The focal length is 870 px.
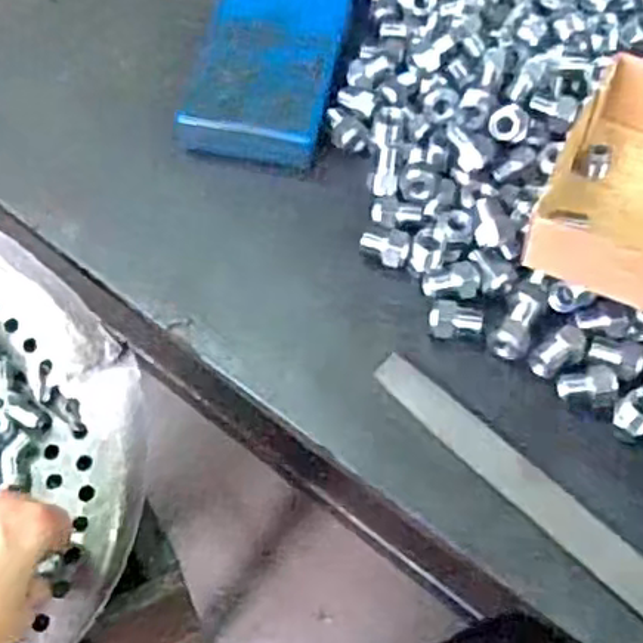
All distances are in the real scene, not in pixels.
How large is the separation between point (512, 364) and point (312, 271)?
132 millimetres

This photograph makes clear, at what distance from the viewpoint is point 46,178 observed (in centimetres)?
58.0

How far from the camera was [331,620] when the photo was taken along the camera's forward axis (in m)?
1.010

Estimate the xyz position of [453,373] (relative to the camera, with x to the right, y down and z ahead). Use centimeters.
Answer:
(7.4, 3.0, 49.6)

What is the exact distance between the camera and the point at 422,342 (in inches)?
19.70

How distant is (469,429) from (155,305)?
202mm

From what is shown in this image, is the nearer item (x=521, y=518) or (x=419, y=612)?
(x=521, y=518)

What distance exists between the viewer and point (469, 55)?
57.7cm

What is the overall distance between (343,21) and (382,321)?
228 millimetres

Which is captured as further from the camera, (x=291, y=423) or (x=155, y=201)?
(x=155, y=201)

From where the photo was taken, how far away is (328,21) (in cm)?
60.8

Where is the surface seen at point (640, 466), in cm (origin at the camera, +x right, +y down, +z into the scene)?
(17.3, 8.0, 47.8)

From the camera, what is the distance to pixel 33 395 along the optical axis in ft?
1.775

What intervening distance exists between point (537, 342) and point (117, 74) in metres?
0.347

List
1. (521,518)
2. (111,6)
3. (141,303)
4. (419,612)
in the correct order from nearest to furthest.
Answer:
(521,518)
(141,303)
(111,6)
(419,612)

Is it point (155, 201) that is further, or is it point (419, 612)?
point (419, 612)

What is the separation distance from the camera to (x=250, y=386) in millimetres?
504

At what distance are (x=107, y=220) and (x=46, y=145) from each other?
0.077 meters

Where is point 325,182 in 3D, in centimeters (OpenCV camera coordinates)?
(0.2, -8.7, 55.7)

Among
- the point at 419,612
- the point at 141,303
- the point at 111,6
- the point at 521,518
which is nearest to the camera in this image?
the point at 521,518

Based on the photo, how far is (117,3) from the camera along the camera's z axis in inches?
25.70

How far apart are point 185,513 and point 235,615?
0.137m

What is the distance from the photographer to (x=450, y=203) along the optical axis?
53.4cm
